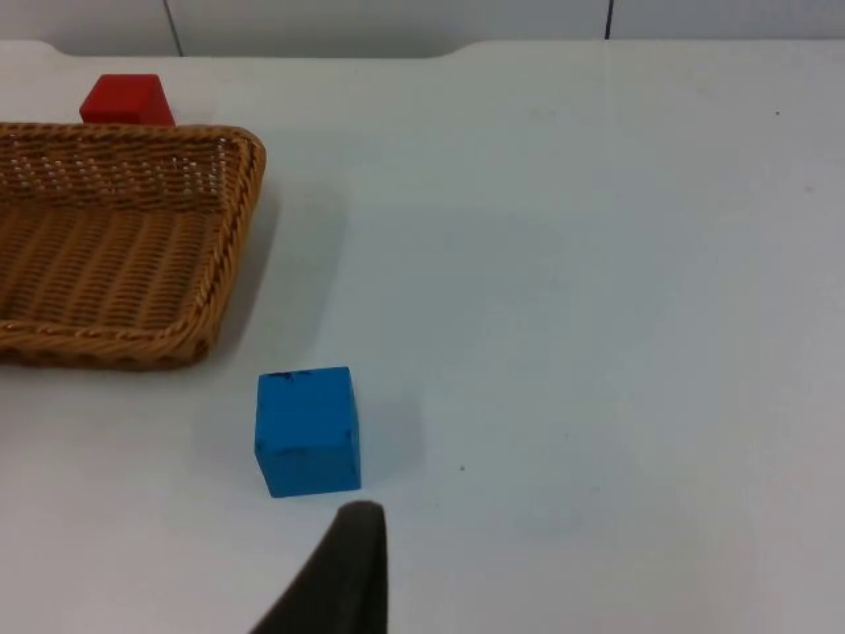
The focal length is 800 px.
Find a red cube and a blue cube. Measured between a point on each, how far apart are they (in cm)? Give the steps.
Red cube: at (127, 101), depth ≈ 61.5 cm
Blue cube: at (306, 431), depth ≈ 40.4 cm
Difference across the image ≈ 28.1 cm
Depth difference = 61.5 - 40.4 = 21.1 cm
Straight-line distance = sqrt(difference across the image^2 + depth difference^2) = sqrt(28.1^2 + 21.1^2) = 35.1 cm
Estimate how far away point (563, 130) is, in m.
0.638
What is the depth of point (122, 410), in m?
0.481
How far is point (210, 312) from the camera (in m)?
0.452
